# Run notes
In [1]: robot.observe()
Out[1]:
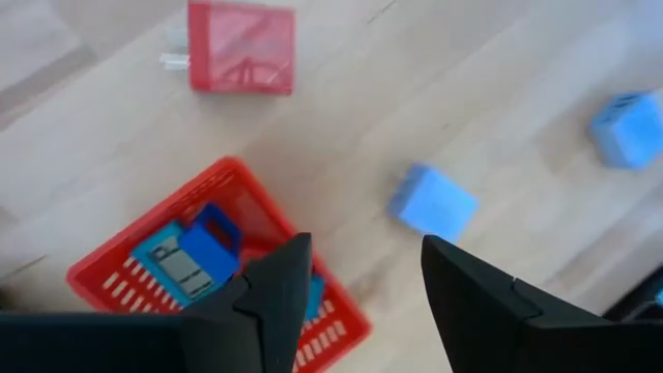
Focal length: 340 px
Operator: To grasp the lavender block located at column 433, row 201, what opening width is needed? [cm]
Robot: 6 centimetres
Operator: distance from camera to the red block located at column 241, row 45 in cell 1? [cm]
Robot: 18 centimetres
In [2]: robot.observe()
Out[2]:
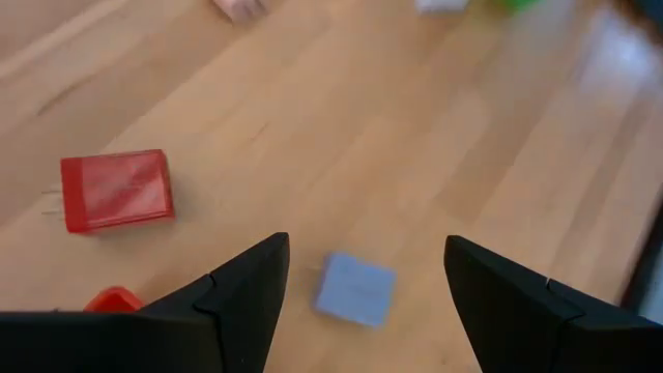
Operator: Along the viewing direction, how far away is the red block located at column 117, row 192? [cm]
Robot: 20 centimetres
